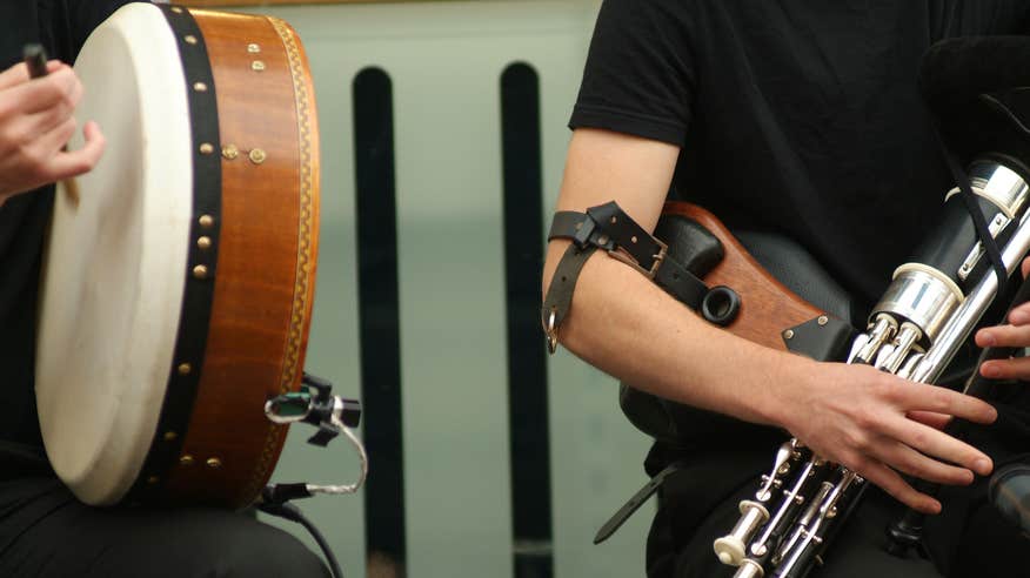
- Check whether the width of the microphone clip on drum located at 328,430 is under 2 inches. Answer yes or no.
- no
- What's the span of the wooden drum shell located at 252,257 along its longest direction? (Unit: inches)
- about 15.1 inches
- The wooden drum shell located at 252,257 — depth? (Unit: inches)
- about 66.3 inches
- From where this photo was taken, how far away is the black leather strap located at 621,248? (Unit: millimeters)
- about 1946 millimeters
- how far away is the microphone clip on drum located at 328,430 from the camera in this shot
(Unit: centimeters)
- about 171.3 centimeters
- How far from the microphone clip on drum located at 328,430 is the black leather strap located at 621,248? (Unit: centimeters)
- about 36.8 centimeters
